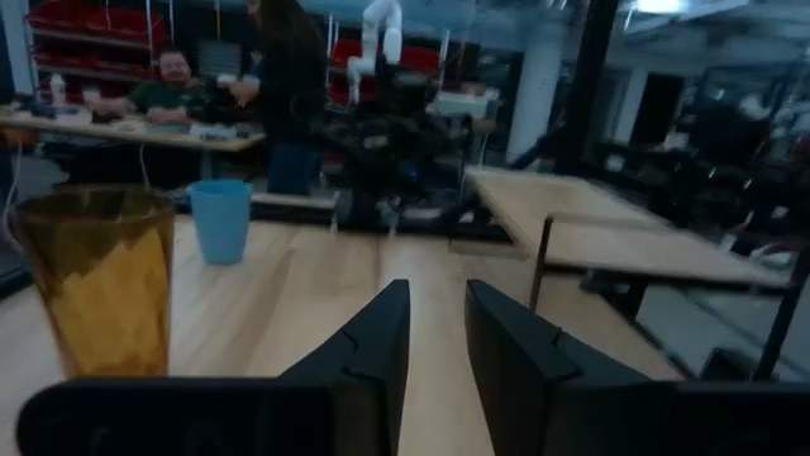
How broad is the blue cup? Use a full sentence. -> The estimated width of the blue cup is 0.069 metres.
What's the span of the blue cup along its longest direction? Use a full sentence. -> From one end to the other, the blue cup is roughly 0.122 metres.
